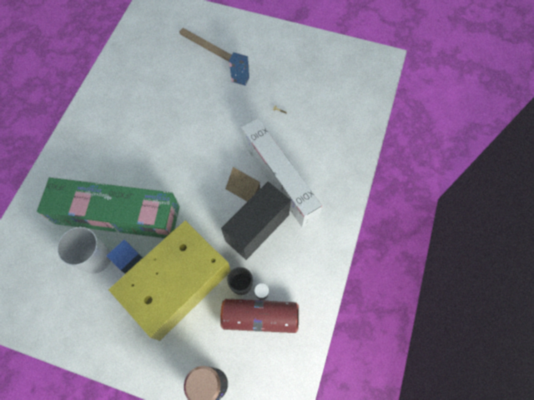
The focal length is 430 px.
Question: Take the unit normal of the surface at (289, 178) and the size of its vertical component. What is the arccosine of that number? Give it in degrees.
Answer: 0

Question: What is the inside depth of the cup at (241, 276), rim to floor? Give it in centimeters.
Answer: 3.3

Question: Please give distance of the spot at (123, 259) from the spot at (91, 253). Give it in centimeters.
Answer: 9.0

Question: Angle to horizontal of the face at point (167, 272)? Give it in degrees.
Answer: 0

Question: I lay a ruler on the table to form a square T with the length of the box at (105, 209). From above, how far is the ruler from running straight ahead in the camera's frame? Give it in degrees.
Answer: 8

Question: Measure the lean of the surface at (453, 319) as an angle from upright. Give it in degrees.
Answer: 0

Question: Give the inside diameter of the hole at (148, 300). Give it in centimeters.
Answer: 1.4

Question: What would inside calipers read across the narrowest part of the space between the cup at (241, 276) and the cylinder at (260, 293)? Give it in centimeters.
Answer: 0.7

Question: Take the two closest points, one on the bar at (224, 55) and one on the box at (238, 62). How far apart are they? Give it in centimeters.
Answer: 1.4

